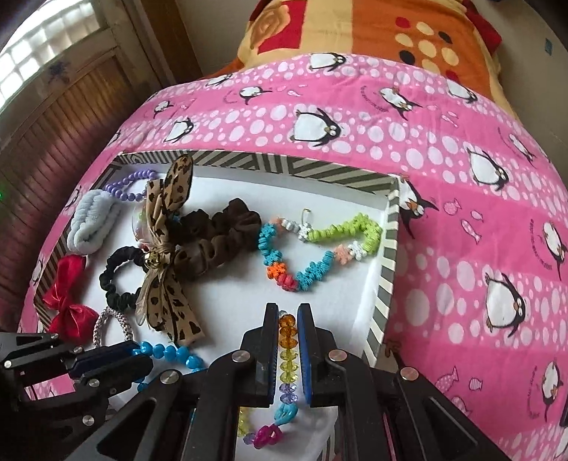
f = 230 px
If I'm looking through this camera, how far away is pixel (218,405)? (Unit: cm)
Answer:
5.1
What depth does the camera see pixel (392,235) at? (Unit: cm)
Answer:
12.5
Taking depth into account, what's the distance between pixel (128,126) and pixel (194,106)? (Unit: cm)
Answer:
15.2
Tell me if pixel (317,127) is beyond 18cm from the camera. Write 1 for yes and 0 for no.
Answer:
1
